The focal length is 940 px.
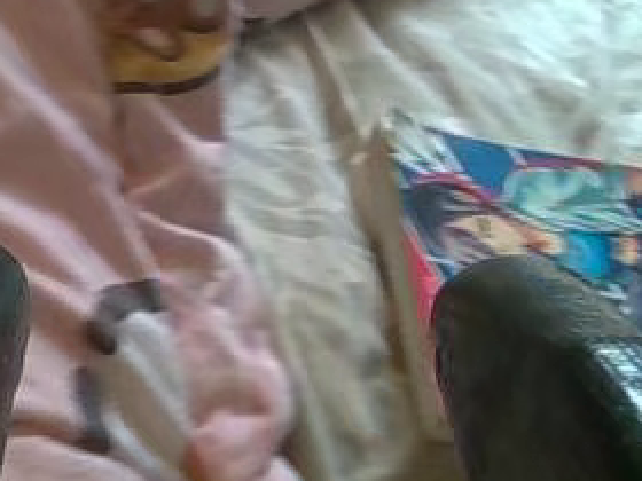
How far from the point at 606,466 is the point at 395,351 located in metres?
0.26

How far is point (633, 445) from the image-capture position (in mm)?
69

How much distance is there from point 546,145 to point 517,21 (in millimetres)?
104

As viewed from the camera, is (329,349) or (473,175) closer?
(329,349)

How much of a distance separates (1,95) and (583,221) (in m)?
0.26

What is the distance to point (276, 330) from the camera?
0.31 metres

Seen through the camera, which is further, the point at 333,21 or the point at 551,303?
the point at 333,21

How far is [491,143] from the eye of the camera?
1.376ft

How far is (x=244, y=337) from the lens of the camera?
28.3 cm

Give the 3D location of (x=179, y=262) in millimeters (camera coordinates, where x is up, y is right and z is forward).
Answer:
(-7, -44, 283)

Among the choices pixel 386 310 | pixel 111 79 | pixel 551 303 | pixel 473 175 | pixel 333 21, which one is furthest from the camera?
pixel 333 21

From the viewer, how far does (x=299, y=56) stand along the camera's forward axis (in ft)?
1.41

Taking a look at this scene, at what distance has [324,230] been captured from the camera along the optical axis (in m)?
0.36

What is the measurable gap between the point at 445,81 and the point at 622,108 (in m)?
0.11

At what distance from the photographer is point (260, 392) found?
0.27 metres

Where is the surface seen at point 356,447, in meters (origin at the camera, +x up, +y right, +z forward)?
(-0.068, 0.011, 0.307)

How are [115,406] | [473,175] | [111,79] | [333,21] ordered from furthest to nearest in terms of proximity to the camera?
[333,21], [473,175], [111,79], [115,406]

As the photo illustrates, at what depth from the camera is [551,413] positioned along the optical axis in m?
0.08

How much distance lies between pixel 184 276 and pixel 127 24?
0.09 meters

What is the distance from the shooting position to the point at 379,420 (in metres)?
0.31

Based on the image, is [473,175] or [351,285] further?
[473,175]

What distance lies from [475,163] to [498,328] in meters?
0.32

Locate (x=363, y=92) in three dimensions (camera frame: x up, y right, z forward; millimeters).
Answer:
(67, 18, 431)
